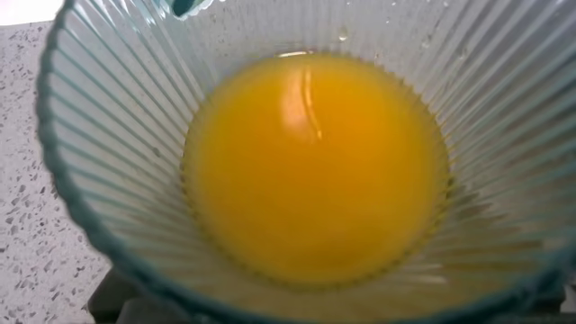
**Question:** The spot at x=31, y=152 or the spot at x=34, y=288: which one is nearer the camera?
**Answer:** The spot at x=34, y=288

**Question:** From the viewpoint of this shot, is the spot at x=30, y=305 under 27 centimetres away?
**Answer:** Yes

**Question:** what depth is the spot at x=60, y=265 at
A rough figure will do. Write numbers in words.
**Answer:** Fourteen centimetres

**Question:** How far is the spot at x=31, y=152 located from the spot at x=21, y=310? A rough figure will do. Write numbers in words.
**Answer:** Eight centimetres

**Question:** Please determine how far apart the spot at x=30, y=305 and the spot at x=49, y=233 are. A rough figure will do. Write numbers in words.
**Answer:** Three centimetres

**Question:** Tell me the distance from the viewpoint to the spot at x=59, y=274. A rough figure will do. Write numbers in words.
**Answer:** Fourteen centimetres

